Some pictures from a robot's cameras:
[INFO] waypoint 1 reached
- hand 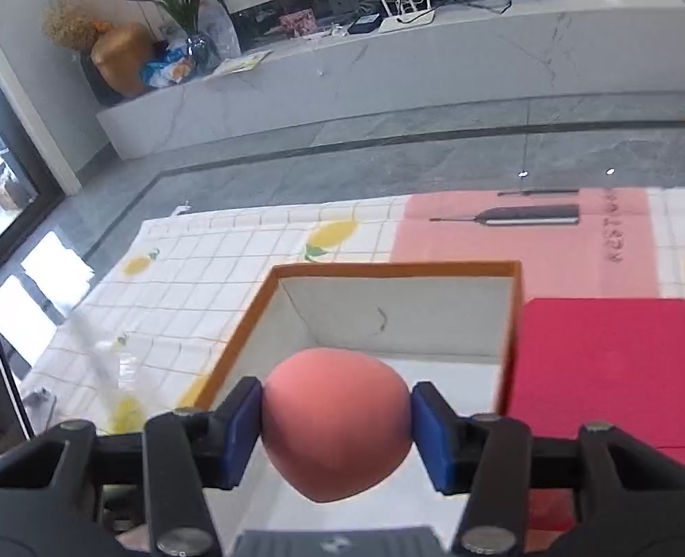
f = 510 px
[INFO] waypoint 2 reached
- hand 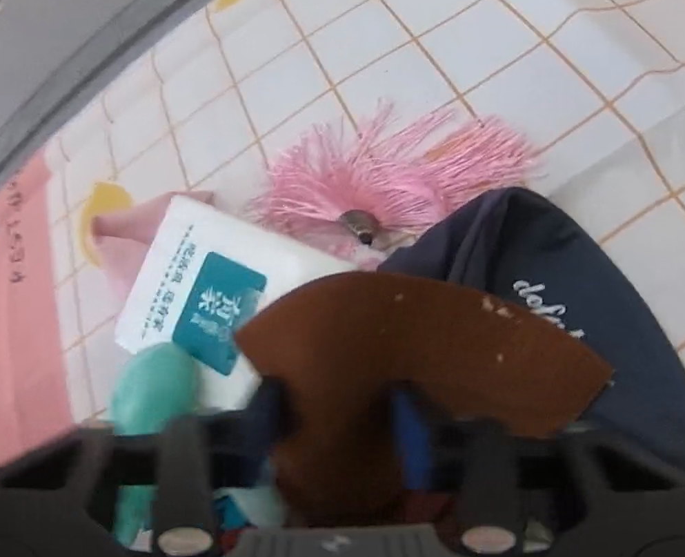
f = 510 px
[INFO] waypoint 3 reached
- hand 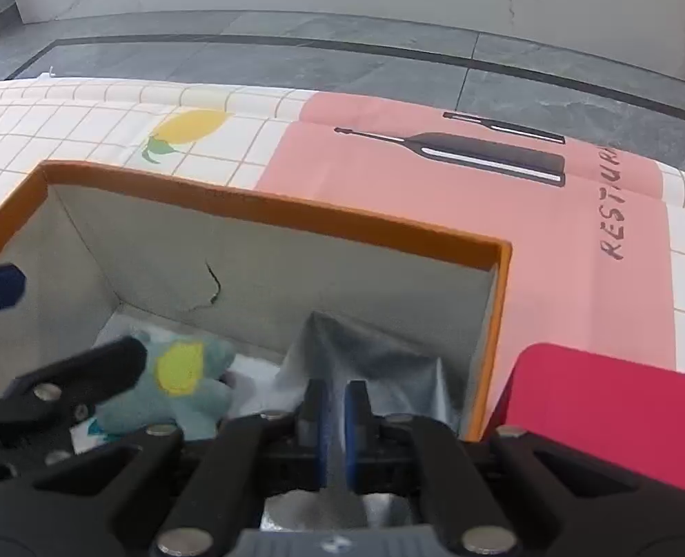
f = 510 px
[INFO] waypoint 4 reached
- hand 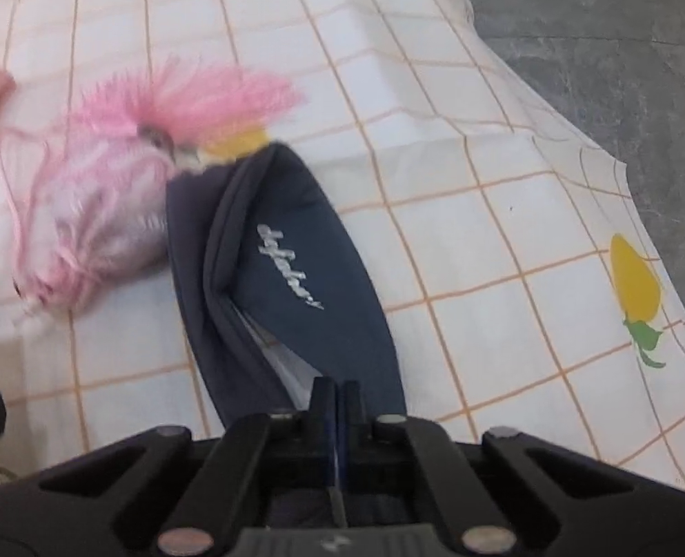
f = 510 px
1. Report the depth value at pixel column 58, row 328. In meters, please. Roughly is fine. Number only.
0.2
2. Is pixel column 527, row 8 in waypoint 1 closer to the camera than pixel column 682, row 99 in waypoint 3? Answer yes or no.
No
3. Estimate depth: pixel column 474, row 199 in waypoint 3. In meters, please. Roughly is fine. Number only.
0.3
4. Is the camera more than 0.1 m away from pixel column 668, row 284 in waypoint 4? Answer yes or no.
Yes
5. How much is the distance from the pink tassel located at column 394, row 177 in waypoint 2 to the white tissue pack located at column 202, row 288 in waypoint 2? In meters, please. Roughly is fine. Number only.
0.1
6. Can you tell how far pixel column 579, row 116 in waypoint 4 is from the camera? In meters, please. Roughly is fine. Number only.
0.9
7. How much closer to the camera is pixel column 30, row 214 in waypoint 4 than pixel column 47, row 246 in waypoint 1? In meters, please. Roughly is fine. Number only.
1.9
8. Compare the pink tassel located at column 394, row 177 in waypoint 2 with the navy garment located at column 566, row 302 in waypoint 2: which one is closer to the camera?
navy garment
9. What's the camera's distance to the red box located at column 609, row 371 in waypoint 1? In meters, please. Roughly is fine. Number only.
0.3
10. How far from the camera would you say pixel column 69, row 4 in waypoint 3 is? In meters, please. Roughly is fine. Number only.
1.7
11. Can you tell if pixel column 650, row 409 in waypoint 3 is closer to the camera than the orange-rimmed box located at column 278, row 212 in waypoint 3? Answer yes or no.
Yes
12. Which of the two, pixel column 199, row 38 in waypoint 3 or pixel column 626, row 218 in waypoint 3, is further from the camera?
pixel column 199, row 38 in waypoint 3
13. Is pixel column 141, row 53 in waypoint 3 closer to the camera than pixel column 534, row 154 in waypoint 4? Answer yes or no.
No
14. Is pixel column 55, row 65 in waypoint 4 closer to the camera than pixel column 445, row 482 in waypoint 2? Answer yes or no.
No
